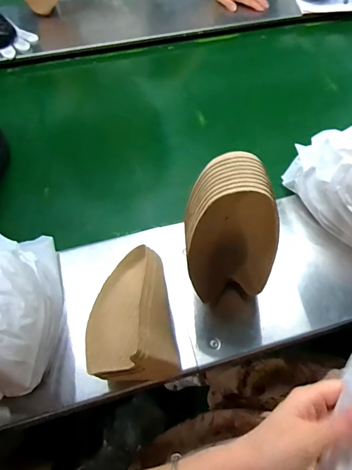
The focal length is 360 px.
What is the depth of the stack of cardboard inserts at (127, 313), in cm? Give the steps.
Edges: (139, 245), (139, 381)
Actual size ≈ 18.3 cm
Size in the image = 381 - 245 = 136 px
Depth = focal length · actual size / size in the image = 360 · 18.3 / 136 = 48.4 cm
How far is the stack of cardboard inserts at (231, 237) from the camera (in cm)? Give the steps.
Edges: (238, 151), (247, 295)
Actual size ≈ 19.3 cm
Size in the image = √((247 - 238)² + (295 - 151)²) = 144 px
Depth = focal length · actual size / size in the image = 360 · 19.3 / 144 = 48.2 cm
